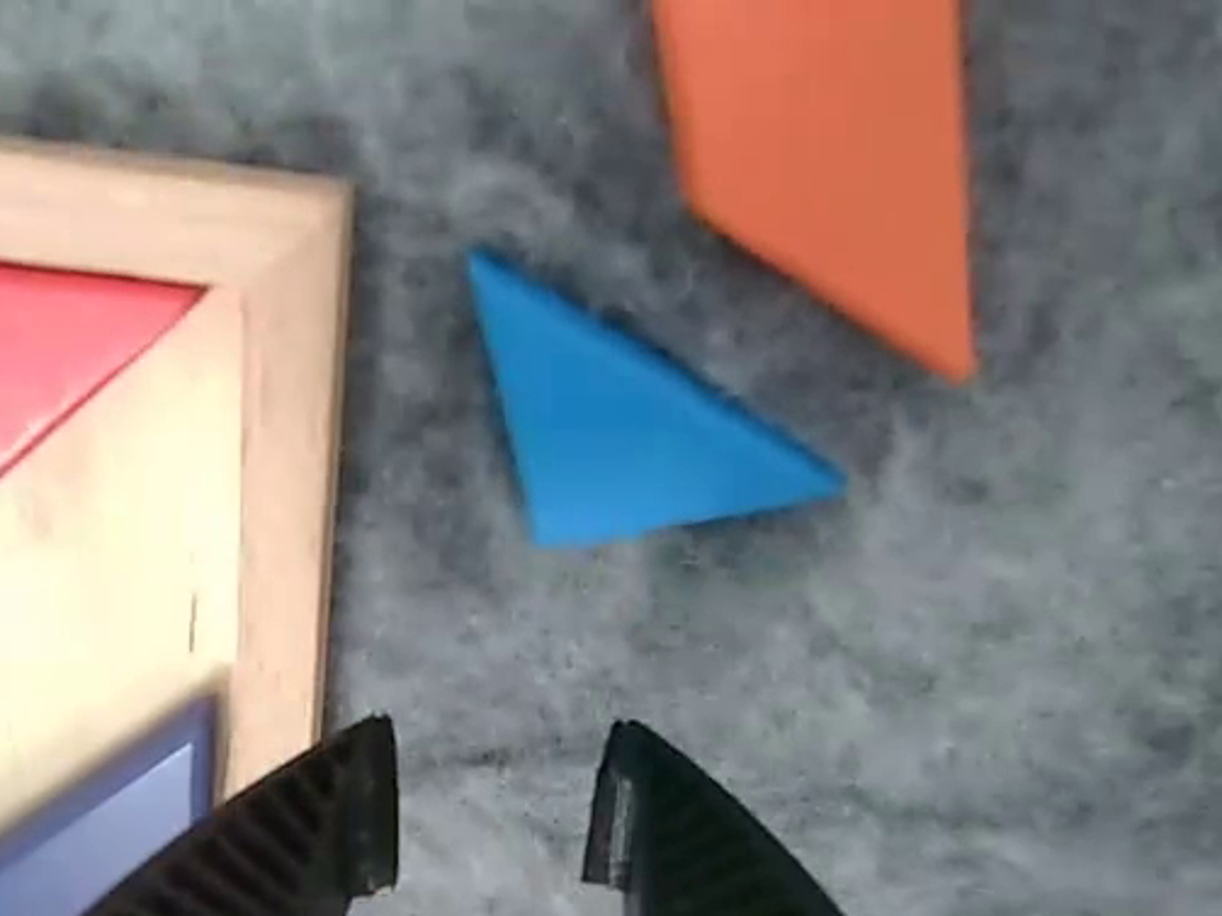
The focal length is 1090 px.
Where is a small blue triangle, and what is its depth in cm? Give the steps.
Position in the image: (630, 450)
Edges: (556, 545), (664, 358)
Size in pixels = √((664 − 556)² + (545 − 358)²) = 216 px
Physical size ≈ 2.4 cm
Distance = focal length × physical size ÷ size in pixels = 1090 × 2.4 ÷ 216 = 12.1 cm
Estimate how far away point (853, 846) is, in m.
0.153
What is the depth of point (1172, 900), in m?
0.157
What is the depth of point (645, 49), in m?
0.106
